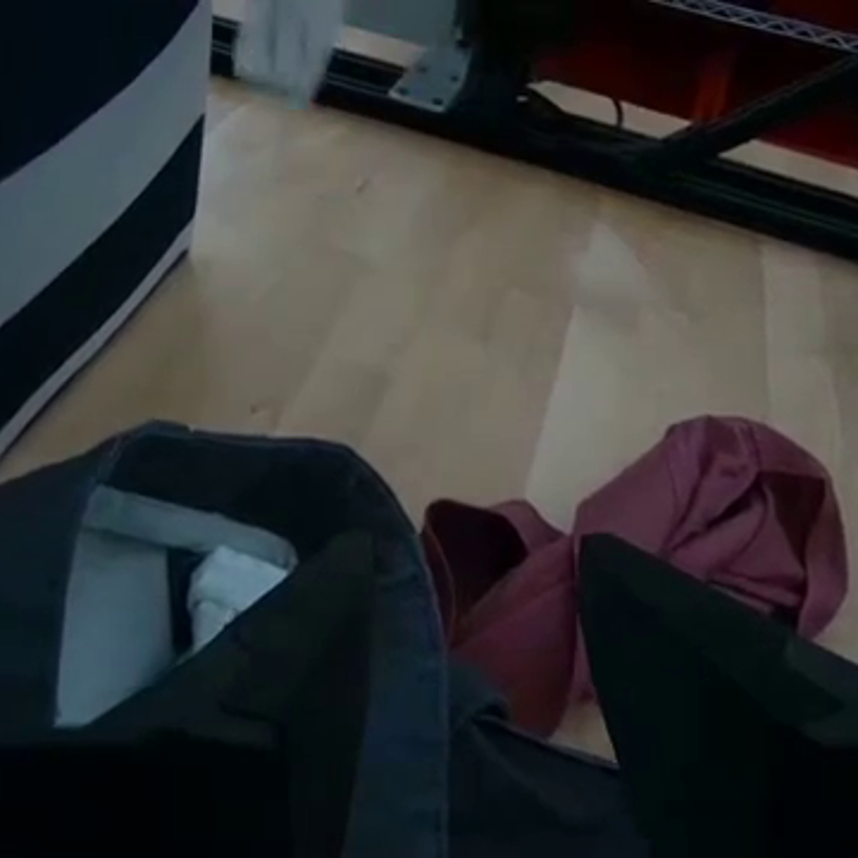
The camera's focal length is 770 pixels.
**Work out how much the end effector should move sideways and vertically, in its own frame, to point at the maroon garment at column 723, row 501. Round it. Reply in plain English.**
To line the gripper up with the maroon garment at column 723, row 501 in its own frame, it should move 13 cm right and 9 cm down.

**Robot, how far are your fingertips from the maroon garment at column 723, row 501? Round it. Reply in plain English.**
Measured at the fingertips, my distance to the maroon garment is 26 cm.

